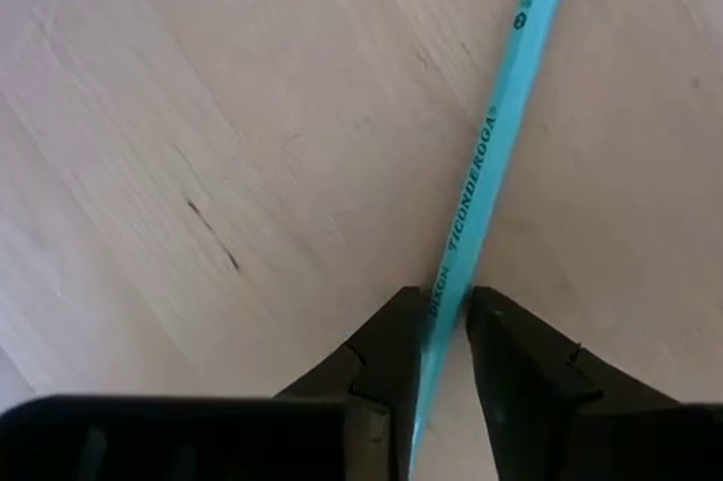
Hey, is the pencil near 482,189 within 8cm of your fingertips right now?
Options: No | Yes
Yes

